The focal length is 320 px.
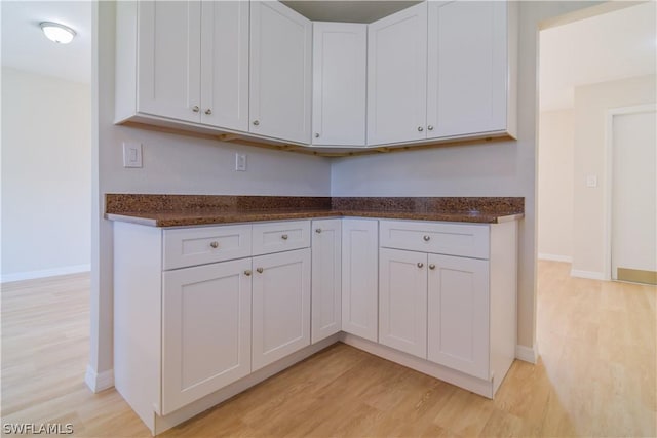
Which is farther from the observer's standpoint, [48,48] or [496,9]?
[48,48]

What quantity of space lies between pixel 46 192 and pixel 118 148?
3.14 metres

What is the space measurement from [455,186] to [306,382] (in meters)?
1.48

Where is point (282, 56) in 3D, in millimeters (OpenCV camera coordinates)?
(-276, -981, 1957)

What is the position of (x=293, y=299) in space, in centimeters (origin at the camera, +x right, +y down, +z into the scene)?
(-19, 43, 172)

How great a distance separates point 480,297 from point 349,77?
1573 mm

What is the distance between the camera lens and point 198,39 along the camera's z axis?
156 cm

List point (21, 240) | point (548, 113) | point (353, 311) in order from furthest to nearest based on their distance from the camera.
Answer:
point (548, 113) → point (21, 240) → point (353, 311)

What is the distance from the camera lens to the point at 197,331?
1.32 m

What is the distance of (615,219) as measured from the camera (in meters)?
3.75

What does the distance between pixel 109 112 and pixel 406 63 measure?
5.43 feet

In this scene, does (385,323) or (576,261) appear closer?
(385,323)

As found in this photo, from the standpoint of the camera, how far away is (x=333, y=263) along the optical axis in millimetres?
1956

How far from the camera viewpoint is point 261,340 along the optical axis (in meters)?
1.57

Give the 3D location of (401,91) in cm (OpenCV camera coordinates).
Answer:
(46, -79, 201)

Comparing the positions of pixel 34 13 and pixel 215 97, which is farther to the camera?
pixel 34 13

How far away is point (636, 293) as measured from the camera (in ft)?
10.5

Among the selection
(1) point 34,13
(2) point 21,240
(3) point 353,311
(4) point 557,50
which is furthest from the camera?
(2) point 21,240

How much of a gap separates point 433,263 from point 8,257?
4456mm

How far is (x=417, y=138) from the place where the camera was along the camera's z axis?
1.97 meters

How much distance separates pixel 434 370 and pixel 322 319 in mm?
664

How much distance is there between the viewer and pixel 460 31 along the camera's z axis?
177cm

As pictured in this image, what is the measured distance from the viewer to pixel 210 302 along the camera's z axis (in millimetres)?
1355
